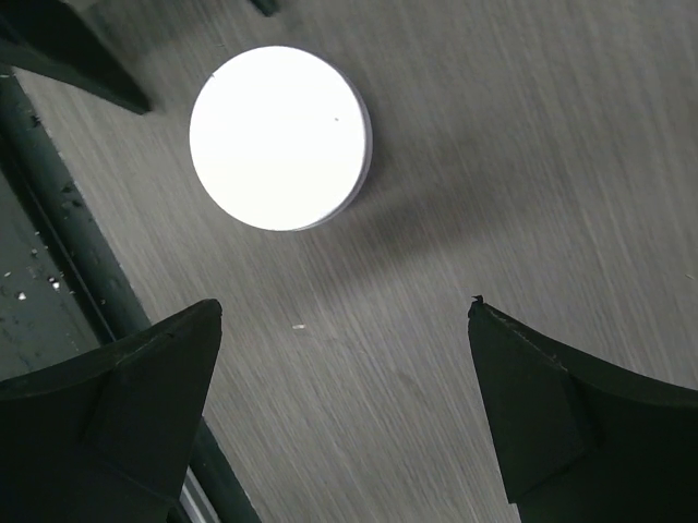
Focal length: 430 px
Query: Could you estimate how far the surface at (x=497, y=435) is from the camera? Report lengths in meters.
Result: The camera is 0.119 meters from the surface at (x=497, y=435).
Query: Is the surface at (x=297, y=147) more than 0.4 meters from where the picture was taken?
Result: No.
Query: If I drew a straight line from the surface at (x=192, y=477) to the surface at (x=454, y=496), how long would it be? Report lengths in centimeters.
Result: Around 19.8 centimeters, point to point.
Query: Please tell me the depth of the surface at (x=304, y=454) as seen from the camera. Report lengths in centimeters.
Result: Depth: 30.6 centimeters.
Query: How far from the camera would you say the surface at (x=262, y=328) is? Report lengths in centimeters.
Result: The camera is 28.6 centimeters from the surface at (x=262, y=328).
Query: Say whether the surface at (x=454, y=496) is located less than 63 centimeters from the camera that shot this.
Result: Yes.
